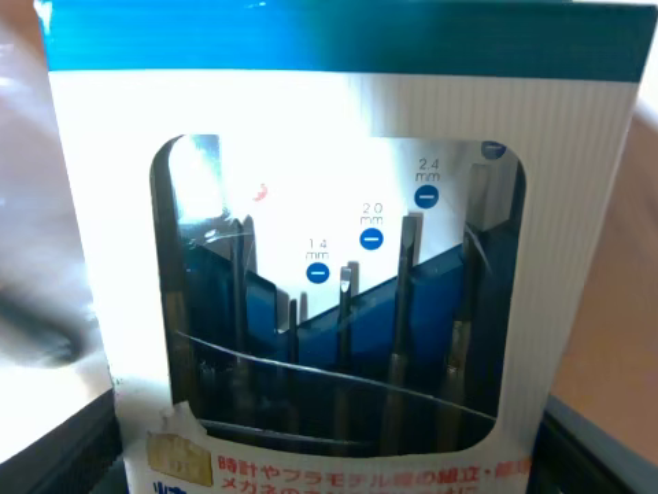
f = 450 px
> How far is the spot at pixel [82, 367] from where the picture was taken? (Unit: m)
0.320 m
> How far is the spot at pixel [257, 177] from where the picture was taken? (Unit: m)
0.067 m
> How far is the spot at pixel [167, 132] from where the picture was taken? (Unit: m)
0.061 m
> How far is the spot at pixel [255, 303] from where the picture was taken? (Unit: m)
0.073 m
